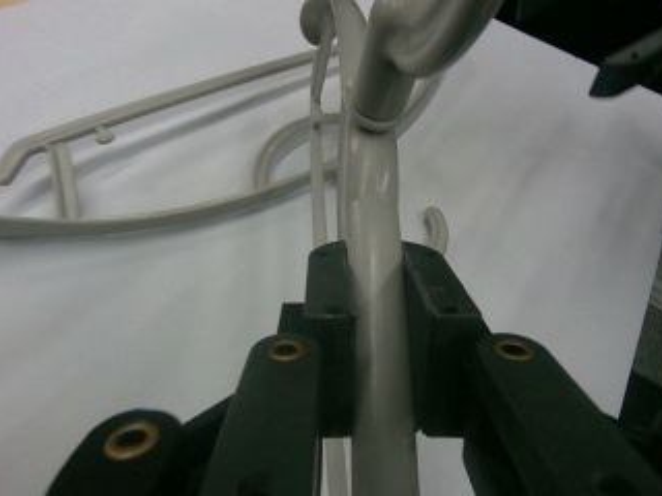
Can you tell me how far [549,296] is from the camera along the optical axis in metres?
0.273

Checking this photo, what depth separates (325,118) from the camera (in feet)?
1.044

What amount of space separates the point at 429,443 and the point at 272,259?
124 mm

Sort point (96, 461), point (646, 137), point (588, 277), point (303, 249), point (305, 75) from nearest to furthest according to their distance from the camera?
point (96, 461) < point (303, 249) < point (588, 277) < point (305, 75) < point (646, 137)

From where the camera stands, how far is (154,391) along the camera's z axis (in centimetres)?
19.9

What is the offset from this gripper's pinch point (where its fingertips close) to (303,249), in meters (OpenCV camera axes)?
(-0.027, -0.007, 0.148)

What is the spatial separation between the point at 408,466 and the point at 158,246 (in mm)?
200

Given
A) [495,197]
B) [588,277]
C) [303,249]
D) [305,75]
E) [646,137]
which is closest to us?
[303,249]

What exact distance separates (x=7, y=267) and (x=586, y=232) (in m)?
0.353

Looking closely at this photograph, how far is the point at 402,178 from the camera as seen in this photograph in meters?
0.312

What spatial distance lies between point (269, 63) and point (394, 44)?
0.282 metres

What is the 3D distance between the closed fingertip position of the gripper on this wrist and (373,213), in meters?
0.016

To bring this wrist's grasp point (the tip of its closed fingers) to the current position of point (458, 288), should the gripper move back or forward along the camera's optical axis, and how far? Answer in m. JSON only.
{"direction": "back", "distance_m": 0.027}

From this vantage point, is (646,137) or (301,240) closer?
(301,240)

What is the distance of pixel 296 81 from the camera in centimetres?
35.7

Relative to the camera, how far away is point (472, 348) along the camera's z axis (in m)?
0.075

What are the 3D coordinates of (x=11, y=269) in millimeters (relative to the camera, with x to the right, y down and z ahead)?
(-158, 11, 222)

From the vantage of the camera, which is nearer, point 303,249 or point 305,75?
point 303,249

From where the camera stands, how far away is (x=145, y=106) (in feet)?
0.902

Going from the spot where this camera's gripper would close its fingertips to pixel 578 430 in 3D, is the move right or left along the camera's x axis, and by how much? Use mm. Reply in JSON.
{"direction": "right", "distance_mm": 20}

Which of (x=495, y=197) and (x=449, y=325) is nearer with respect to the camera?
(x=449, y=325)

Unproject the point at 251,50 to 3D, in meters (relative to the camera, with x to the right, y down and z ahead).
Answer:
(-0.066, -0.164, 0.373)

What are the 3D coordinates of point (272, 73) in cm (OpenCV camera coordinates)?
(-4.6, -13.5, 34.7)

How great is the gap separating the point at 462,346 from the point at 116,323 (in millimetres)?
187

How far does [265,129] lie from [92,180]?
117 mm

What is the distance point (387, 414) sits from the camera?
0.083 metres

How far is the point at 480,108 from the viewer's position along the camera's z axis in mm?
380
